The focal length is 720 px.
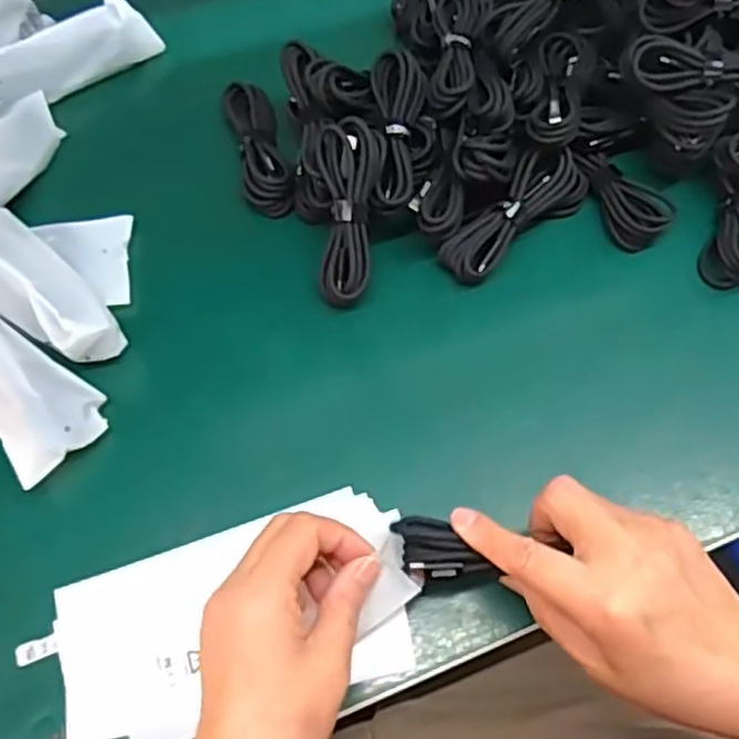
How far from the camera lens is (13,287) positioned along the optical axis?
17.05 inches

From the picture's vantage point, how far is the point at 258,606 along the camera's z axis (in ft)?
1.033

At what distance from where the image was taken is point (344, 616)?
0.336 metres

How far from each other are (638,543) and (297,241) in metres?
0.295

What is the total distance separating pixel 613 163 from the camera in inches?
19.60

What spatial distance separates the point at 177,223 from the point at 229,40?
0.178 m

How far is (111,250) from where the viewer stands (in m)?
0.472

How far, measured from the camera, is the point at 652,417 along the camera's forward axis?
0.426m

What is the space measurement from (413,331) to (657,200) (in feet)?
0.626

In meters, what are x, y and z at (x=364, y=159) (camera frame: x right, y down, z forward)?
(-0.003, -0.129, 0.441)

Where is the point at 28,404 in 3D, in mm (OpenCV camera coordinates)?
(-183, 18, 409)

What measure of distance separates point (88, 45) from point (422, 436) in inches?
14.79

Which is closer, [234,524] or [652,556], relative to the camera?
[652,556]

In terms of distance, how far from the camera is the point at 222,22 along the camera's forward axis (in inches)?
22.88

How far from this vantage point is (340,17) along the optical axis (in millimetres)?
583

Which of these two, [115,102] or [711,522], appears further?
[115,102]

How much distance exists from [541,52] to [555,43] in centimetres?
1.7

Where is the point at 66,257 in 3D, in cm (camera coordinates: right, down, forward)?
(-18.4, -6.9, 45.7)

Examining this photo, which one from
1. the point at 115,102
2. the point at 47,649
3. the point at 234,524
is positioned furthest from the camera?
the point at 115,102

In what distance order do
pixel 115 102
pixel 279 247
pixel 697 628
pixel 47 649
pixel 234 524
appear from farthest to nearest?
1. pixel 115 102
2. pixel 279 247
3. pixel 234 524
4. pixel 47 649
5. pixel 697 628

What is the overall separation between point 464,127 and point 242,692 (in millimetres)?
352

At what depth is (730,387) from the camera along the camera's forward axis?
436 mm

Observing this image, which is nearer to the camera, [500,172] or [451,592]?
[451,592]
